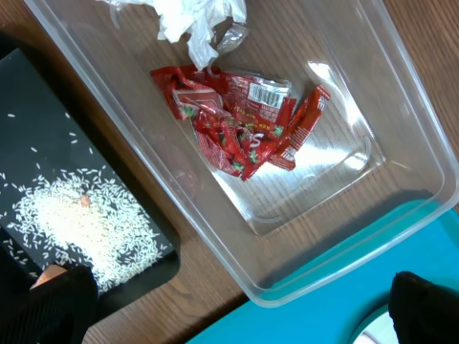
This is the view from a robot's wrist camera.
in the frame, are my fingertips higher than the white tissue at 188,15 No.
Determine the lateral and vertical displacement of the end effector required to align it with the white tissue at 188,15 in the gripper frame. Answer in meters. Left: 0.041 m, then up: 0.076 m.
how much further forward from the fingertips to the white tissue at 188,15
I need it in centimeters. 19.5 cm.
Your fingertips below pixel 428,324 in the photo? No.
